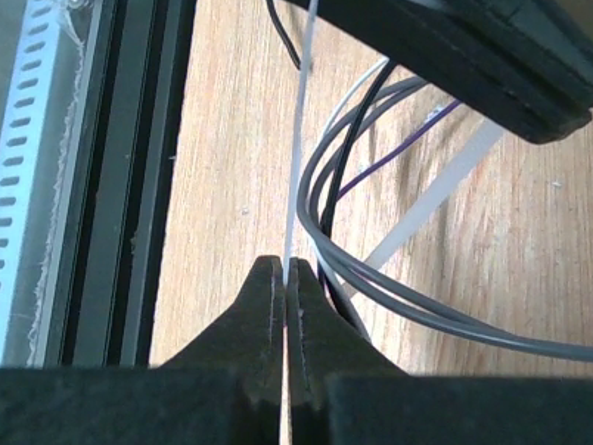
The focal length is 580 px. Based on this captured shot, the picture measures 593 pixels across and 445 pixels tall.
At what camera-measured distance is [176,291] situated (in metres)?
0.233

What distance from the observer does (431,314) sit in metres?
0.169

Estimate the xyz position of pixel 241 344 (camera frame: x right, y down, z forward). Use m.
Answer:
(-0.008, 0.018, 0.089)

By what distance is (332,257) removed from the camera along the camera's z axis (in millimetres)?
161

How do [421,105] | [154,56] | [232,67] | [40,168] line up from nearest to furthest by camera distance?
[421,105] < [232,67] < [154,56] < [40,168]

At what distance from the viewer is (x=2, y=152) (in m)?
0.319

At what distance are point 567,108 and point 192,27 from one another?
21.3 cm

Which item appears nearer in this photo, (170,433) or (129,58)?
(170,433)

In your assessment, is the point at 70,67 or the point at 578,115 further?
the point at 70,67

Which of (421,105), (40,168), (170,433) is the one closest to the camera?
(170,433)

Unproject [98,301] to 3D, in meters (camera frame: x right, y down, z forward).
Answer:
(-0.086, 0.034, 0.253)

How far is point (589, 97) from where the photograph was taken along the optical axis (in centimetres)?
7.9

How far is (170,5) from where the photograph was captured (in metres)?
0.272

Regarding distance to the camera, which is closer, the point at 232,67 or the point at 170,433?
the point at 170,433

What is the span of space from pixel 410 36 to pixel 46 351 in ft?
0.777

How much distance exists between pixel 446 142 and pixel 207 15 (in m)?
0.134

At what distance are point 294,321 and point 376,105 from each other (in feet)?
0.385

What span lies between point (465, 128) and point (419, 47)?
10.4cm

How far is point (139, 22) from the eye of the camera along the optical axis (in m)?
0.279

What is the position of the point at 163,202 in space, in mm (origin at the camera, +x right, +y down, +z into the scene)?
(-57, -9, 248)

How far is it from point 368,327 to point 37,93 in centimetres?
22.9

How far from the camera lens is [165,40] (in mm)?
268

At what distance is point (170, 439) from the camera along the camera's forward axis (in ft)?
0.126
